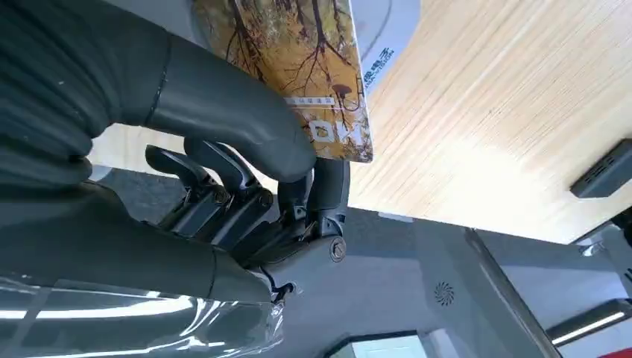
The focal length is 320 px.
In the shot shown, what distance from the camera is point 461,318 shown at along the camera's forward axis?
4.062 ft

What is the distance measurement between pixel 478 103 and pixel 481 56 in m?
0.037

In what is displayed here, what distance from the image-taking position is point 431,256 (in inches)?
55.43

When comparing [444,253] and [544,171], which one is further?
[444,253]

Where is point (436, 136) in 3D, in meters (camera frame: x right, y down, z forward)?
(0.088, -0.033, 0.237)

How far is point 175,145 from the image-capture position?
0.187 metres

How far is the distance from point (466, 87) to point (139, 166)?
0.210m

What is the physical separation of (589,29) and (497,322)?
1.233 metres

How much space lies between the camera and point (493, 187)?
30.6 cm

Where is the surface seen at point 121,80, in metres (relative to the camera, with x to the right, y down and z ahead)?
(-0.043, -0.022, 0.070)

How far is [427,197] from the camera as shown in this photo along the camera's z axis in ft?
0.952

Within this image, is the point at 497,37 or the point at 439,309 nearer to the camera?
the point at 497,37

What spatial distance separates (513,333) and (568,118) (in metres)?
1.180

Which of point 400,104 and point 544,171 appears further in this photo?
point 544,171

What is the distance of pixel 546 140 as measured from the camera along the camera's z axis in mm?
273

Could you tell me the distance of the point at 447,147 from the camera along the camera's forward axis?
0.814ft

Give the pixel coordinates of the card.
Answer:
(298, 67)

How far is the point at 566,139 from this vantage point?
27.9 cm
